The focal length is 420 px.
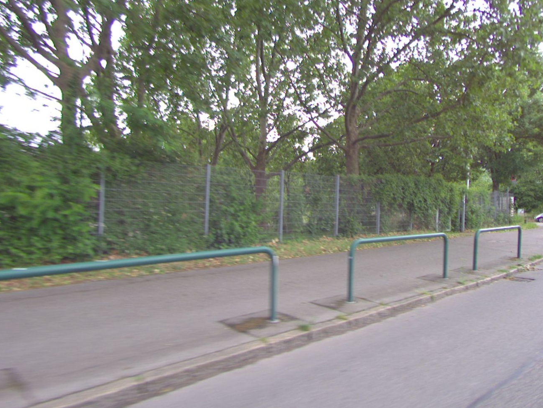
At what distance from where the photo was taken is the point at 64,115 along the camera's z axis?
8856 millimetres

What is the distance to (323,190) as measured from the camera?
41.4 ft

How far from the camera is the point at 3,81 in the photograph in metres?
7.32

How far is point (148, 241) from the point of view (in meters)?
8.89

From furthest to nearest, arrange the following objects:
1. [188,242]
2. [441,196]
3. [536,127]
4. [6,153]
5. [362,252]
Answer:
[536,127] → [441,196] → [362,252] → [188,242] → [6,153]

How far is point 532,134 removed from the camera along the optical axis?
25.8m

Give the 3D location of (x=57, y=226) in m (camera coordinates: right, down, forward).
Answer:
(-3.90, 0.39, 7.66)

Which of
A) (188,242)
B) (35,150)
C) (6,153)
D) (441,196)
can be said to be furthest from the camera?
(441,196)

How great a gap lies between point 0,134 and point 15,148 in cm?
32

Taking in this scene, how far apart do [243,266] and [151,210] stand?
2.39 meters

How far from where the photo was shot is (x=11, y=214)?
7.18m

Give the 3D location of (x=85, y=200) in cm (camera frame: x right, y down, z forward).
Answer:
(-364, -7, 824)

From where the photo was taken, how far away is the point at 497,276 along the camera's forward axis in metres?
8.44

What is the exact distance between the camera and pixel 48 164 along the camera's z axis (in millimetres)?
7630

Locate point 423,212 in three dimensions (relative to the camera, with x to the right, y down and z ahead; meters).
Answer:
(6.20, 0.33, 16.95)

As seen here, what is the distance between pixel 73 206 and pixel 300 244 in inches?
226

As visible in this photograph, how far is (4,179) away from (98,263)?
209 cm

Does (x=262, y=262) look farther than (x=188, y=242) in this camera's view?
No

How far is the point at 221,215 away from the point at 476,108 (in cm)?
1134

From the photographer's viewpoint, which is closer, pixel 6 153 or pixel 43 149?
pixel 6 153

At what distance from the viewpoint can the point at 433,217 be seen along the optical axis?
1743 centimetres

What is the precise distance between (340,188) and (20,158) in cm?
947

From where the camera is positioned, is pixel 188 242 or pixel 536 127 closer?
pixel 188 242
